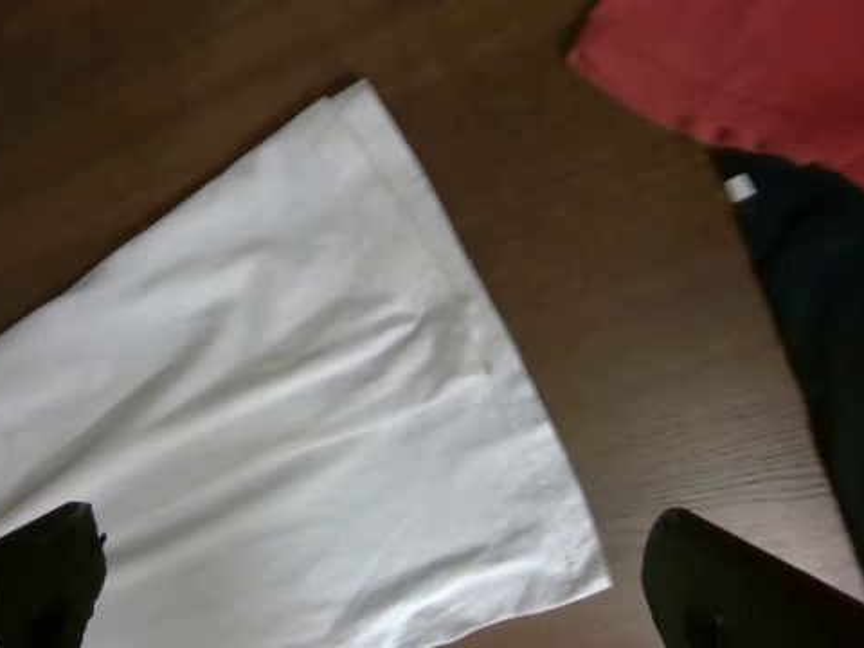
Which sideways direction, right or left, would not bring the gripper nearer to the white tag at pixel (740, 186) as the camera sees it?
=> Left.
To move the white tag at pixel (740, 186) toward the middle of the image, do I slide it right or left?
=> Left.
